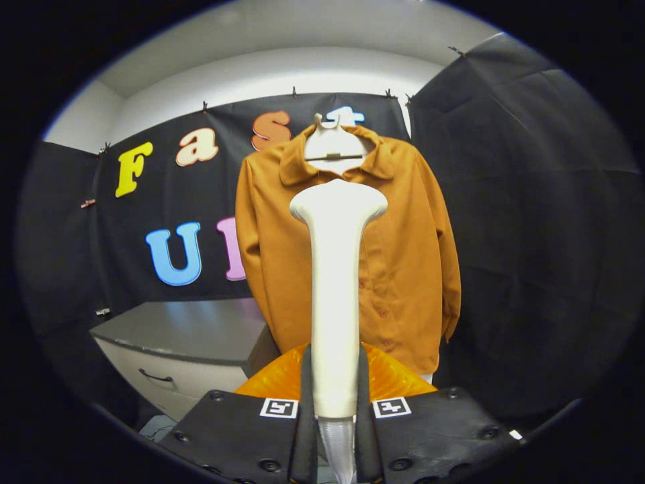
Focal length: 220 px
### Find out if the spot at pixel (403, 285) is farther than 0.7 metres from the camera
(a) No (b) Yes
(a)

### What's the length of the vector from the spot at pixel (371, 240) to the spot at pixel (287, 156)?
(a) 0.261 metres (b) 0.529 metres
(a)

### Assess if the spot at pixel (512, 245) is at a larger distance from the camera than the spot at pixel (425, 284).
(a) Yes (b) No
(a)

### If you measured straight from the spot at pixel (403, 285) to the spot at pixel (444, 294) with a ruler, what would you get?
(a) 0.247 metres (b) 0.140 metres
(b)

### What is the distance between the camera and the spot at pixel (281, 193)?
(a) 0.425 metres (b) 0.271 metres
(a)

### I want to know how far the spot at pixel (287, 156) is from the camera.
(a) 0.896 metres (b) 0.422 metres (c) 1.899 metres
(b)

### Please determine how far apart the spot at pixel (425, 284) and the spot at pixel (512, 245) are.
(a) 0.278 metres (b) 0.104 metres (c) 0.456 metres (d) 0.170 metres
(c)

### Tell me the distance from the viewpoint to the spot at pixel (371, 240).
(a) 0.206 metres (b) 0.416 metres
(b)

